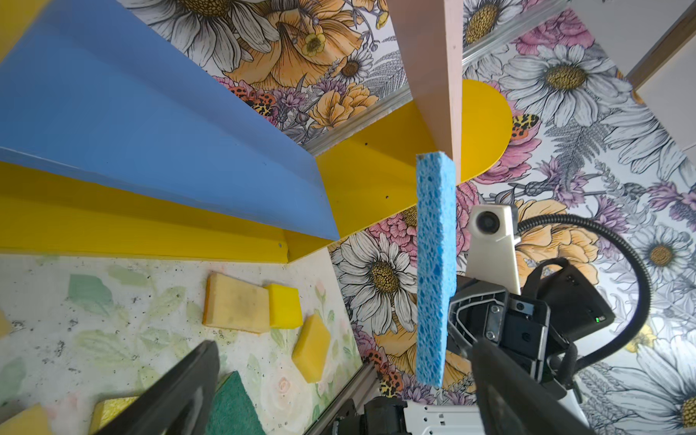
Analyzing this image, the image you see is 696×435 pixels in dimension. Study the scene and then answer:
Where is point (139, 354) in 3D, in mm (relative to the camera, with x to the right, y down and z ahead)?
(-228, 140, 287)

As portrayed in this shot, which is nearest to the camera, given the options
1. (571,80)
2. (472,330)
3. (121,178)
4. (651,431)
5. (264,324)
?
(121,178)

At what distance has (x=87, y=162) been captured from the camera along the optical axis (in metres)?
0.178

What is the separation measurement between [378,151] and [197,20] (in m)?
0.437

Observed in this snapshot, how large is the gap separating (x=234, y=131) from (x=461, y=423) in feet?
1.936

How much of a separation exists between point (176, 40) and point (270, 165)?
36.5 cm

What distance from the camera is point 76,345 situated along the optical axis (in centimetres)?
24.6

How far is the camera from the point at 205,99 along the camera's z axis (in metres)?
0.325

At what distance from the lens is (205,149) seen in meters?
0.289

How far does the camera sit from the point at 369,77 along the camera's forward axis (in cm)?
79.5

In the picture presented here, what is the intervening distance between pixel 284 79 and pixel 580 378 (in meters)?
1.037

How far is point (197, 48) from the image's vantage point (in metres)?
0.549

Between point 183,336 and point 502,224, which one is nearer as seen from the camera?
point 502,224

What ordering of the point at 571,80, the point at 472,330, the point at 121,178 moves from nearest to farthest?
the point at 121,178 < the point at 472,330 < the point at 571,80

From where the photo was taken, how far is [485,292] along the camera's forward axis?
221 mm

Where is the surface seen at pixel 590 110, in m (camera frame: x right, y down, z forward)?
(0.665, -0.275, 0.708)

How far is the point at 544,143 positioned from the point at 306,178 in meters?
0.689

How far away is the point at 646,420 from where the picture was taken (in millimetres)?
605

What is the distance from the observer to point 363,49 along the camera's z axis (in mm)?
698

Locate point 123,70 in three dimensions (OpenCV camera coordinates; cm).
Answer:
(-20.5, -12.6, 23.2)

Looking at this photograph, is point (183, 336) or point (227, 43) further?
point (227, 43)

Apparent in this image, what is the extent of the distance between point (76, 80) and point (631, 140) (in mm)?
1055

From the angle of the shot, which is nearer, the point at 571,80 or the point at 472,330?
the point at 472,330
